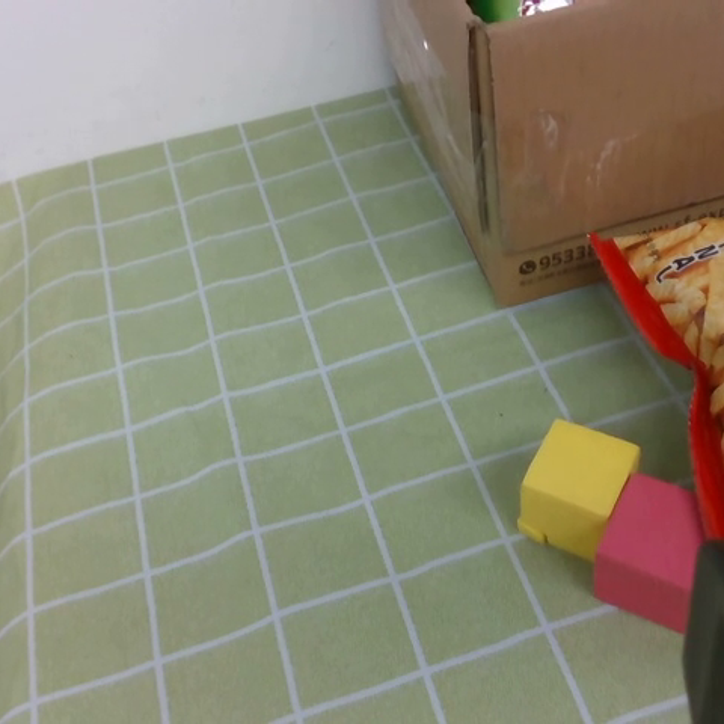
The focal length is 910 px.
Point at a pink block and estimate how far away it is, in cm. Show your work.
Pixel: (649, 551)
Edge pixels: (632, 613), (678, 487)
Size in the image = sqrt((678 - 632)**2 + (613 - 487)**2) = 134 px
Actual size ~ 5.0 cm
Distance from the camera = focal length * actual size / size in the image = 910 * 5.0 / 134 = 34.0 cm
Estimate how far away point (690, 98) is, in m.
0.38
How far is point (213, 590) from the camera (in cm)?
37.5
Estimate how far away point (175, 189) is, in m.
0.56
